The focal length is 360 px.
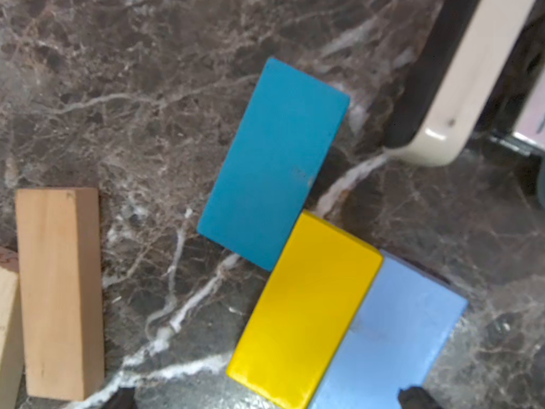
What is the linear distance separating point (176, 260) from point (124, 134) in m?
0.049

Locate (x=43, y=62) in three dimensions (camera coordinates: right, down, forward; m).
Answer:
(-0.090, -0.052, 0.140)

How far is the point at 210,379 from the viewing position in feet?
0.468

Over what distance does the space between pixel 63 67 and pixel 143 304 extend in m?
0.092

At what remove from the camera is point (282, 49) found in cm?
12.9

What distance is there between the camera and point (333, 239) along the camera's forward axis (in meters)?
0.117

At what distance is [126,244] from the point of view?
5.58 inches

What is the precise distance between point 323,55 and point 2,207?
0.140 m

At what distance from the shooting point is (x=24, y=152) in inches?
5.66

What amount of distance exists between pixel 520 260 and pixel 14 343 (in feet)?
0.626

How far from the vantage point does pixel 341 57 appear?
126mm

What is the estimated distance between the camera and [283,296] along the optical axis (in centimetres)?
12.0

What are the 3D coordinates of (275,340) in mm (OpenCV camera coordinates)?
(1, 43, 122)

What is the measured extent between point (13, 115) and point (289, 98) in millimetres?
113

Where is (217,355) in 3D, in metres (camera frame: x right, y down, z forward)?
(-0.022, 0.055, 0.141)

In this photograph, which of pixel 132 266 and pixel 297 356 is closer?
pixel 297 356

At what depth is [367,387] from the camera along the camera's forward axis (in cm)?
12.0

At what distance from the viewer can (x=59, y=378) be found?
0.134m

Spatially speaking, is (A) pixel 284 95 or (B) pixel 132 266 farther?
(B) pixel 132 266

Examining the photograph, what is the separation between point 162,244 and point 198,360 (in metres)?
0.045
